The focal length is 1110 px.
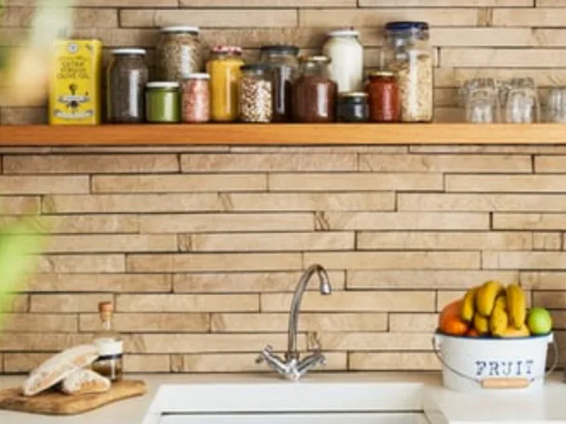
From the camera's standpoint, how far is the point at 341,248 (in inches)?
108

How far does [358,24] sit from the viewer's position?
107 inches

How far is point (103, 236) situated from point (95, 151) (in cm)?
21

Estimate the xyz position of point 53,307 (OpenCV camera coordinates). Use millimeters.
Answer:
(-569, 237, 2749)

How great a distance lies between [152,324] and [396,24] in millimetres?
943

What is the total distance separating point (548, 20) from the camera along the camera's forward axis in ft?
8.93

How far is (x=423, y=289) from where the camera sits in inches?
108

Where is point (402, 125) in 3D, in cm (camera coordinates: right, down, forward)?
(27, -20, 250)

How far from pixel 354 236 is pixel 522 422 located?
0.74 m

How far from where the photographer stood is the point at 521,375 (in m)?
2.43

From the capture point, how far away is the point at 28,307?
109 inches

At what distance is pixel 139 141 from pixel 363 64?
1.94 feet

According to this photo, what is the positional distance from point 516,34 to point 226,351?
1059mm

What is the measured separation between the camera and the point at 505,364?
2.41 metres

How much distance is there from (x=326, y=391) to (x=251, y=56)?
833 mm

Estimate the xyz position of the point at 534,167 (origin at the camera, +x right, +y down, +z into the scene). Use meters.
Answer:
(0.62, -0.11, 2.73)

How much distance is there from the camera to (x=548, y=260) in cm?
274

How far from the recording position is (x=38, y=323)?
108 inches
